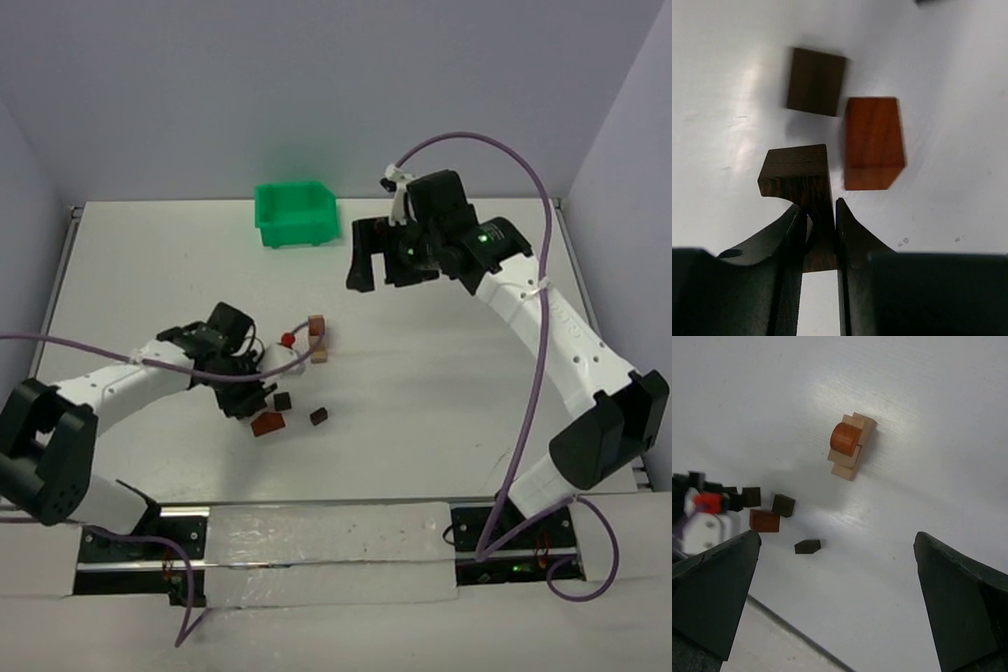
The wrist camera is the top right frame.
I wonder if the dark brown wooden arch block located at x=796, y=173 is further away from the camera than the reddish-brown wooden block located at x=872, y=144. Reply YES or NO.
NO.
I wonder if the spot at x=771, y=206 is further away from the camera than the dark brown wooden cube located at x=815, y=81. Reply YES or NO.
YES.
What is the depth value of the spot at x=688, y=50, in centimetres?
13.5 centimetres.
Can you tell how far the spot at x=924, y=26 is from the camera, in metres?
0.140 metres.
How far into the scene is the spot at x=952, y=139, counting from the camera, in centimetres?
16.8 centimetres.
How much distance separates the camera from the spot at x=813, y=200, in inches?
4.7 inches.
